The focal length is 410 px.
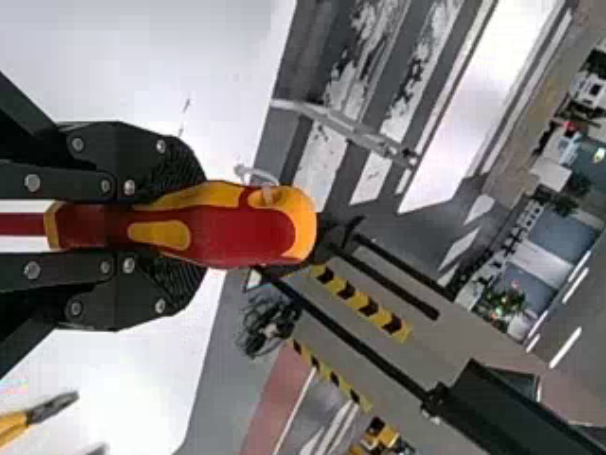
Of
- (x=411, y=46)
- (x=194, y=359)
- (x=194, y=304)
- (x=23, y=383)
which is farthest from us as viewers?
(x=411, y=46)

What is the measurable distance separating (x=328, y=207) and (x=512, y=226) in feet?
40.030

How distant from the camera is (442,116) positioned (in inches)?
45.64

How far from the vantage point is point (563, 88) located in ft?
20.707

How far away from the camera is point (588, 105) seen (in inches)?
297.85

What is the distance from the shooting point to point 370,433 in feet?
31.982

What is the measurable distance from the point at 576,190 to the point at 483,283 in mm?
4577

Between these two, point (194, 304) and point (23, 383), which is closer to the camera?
point (23, 383)

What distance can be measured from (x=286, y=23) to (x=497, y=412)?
1684 mm

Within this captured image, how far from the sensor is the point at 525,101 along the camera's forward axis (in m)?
5.427

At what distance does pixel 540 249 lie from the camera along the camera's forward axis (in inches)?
488.54

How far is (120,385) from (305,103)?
54.75 inches

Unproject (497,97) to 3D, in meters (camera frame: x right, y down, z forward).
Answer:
(0.721, -0.483, 1.457)

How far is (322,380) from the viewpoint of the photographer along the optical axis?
4811 mm

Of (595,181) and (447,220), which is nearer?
(447,220)

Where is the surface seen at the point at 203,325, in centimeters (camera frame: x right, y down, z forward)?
(-17.8, 17.8, 76.7)

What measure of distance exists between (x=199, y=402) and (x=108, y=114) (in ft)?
8.763

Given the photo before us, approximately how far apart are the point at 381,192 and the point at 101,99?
9.458 feet

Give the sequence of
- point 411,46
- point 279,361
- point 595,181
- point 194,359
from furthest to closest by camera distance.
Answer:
point 595,181
point 279,361
point 411,46
point 194,359

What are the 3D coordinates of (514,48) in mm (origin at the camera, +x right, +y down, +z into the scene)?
(715, -608, 1320)

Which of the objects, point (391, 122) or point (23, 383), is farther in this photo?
point (391, 122)

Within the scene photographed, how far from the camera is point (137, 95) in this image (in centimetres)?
44.1

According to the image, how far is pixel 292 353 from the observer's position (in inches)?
140.76
